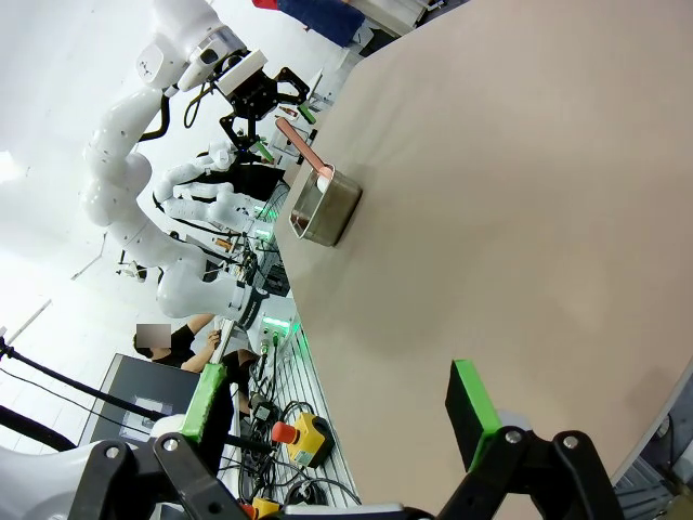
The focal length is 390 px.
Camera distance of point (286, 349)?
About 110.0 centimeters.
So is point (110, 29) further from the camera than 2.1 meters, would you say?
Yes.
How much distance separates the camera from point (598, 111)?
About 23.0 centimeters.
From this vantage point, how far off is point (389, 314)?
About 39.3 centimeters.
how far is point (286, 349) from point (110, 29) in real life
About 538.3 centimeters.
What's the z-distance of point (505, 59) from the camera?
About 36.9 centimeters.
